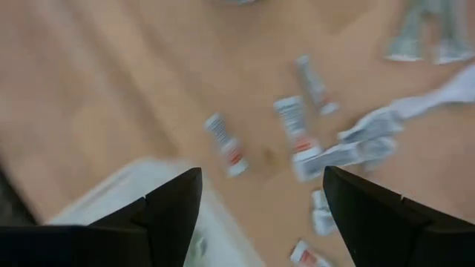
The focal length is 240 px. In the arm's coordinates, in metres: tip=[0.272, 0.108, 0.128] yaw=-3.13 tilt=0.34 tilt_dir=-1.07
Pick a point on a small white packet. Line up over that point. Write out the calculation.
Small white packet: at (231, 150)
Where the gripper would land: (271, 145)
Error right in the picture ≈ -0.040 m
Error up in the picture ≈ -0.007 m
Picture right, in the arm's axes = (cos(yaw), sin(yaw)) = (cos(-3.13), sin(-3.13)) = (-1.000, -0.012)
Picture up, in the arm's axes = (-sin(yaw), cos(yaw)) = (0.012, -1.000)
Move = error right × picture right + error up × picture up = -0.040 × (-1.000, -0.012) + (-0.007) × (0.012, -1.000) = (0.040, 0.007) m
Goal = tip + move = (0.272, 0.108) + (0.040, 0.007) = (0.312, 0.115) m
Length of the move = √(0.040² + 0.007²) = 0.041 m
Already lined up (within 0.02 m)? 0.041 ≥ 0.02, so no
